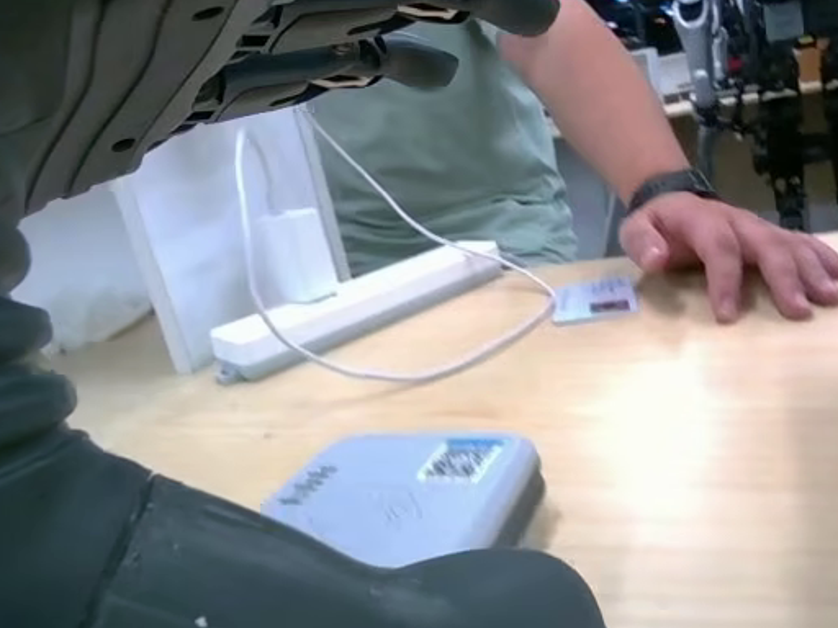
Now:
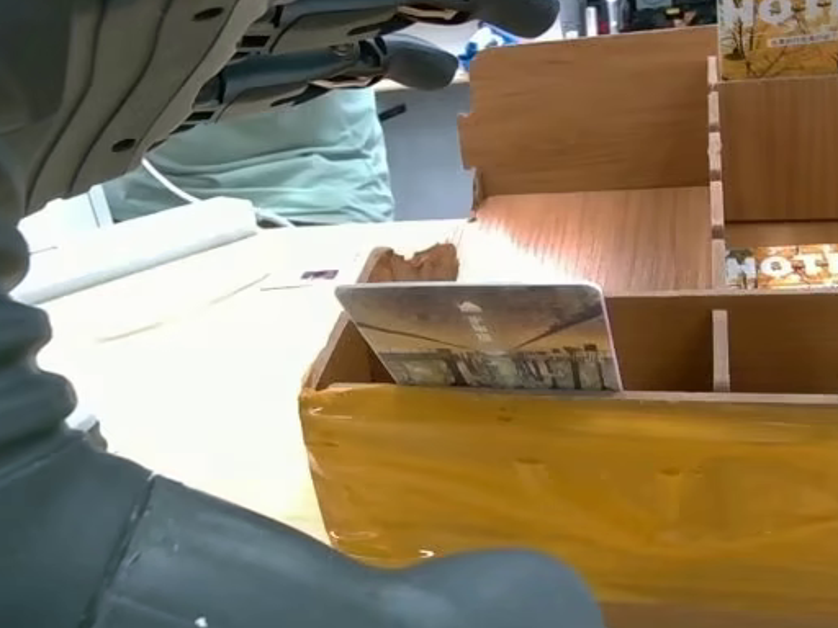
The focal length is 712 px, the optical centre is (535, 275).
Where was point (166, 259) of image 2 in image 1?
[429, 303]
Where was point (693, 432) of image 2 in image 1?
out of view
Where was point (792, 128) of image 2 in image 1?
out of view
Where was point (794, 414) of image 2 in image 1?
out of view
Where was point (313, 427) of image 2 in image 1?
out of view
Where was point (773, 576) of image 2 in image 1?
out of view
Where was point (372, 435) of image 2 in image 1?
out of view
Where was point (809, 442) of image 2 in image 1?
out of view
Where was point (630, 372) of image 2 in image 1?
out of view
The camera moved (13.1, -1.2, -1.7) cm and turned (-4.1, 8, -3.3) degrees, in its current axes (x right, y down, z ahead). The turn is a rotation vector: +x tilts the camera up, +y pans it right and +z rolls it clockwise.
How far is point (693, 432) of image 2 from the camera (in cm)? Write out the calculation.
Match in image 1: out of view, so can't triangulate
Estimated depth ≈ 15.0 cm
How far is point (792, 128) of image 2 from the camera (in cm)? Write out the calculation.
Match in image 1: out of view, so can't triangulate
Estimated depth ≈ 24.1 cm
